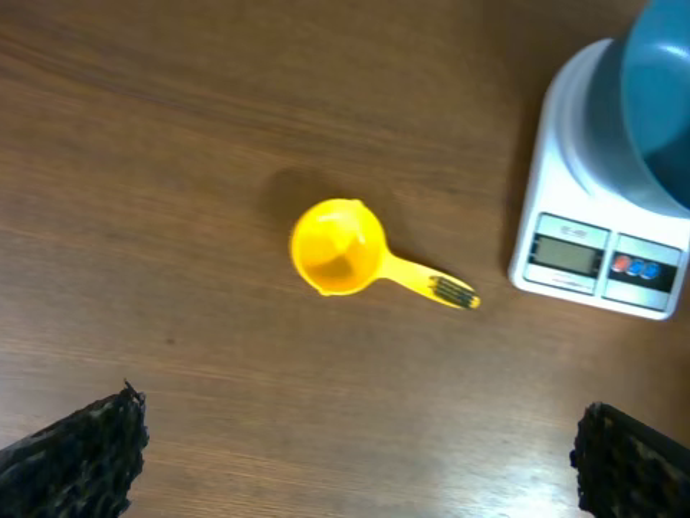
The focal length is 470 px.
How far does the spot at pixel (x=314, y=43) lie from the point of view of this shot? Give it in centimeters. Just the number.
34.9

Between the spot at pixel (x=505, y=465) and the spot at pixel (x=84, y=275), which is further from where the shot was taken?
spot at pixel (x=505, y=465)

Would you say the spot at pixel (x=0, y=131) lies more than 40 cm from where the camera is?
No.

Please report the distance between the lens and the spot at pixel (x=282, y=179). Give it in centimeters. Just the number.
34.4

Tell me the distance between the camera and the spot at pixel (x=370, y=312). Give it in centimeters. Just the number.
35.3

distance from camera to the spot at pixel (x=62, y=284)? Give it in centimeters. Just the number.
31.8

